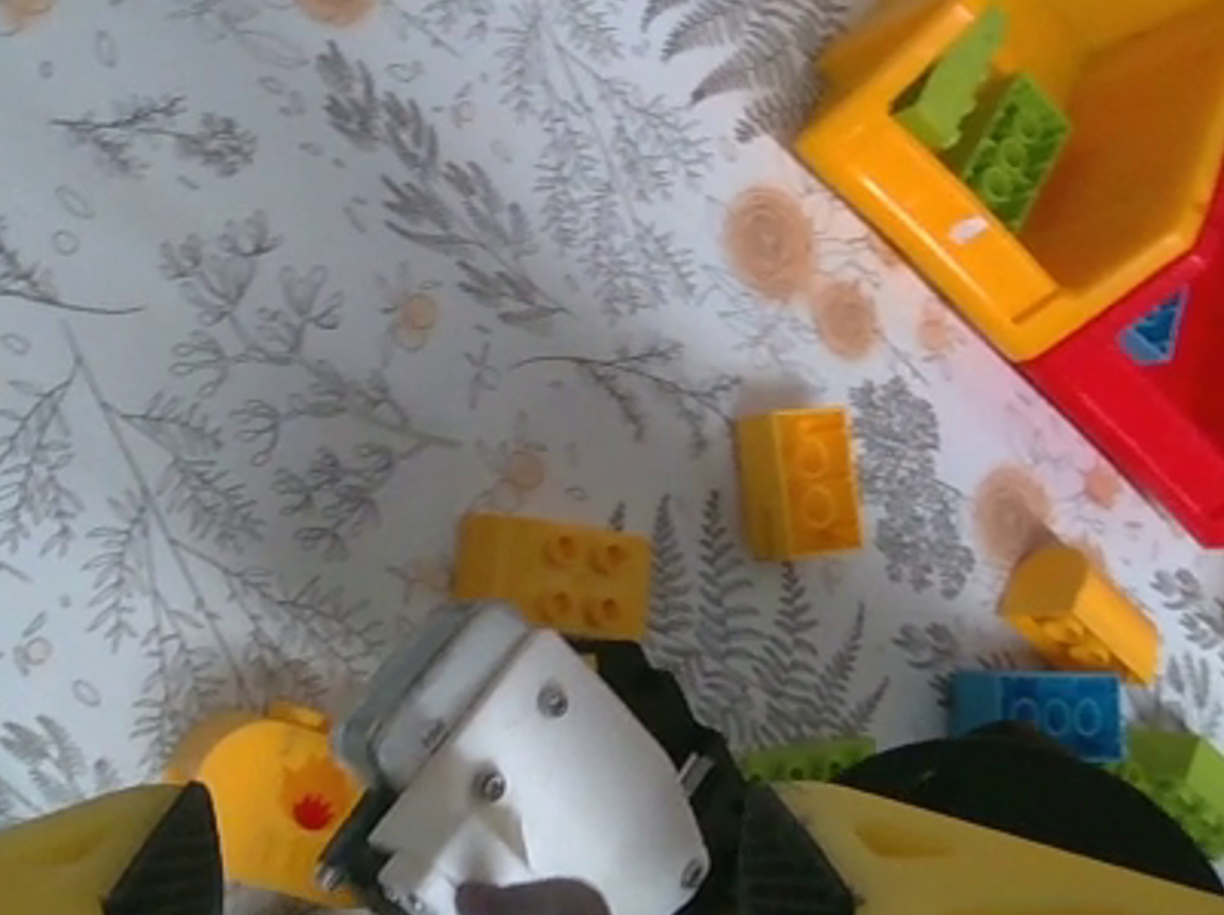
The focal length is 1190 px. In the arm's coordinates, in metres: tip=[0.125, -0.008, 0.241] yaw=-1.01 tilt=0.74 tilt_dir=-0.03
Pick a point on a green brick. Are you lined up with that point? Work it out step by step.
Green brick: at (1176, 770)
Spot straight below the gripper: (62, 662)
Error right in the picture ≈ 0.390 m
Error up in the picture ≈ -0.055 m
Picture right, in the arm's axes = (cos(yaw), sin(yaw)) = (cos(-1.01), sin(-1.01)) = (0.532, -0.847)
Picture up, in the arm's axes = (-sin(yaw), cos(yaw)) = (0.847, 0.532)
Move = error right × picture right + error up × picture up = 0.390 × (0.532, -0.847) + (-0.055) × (0.847, 0.532) = (0.161, -0.360) m
Target = tip + move = (0.125, -0.008) + (0.161, -0.360) = (0.286, -0.368) m
Length of the move = √(0.161² + (-0.360)²) = 0.394 m
Lined up (within 0.02 m)? 0.394 ≥ 0.02, so no
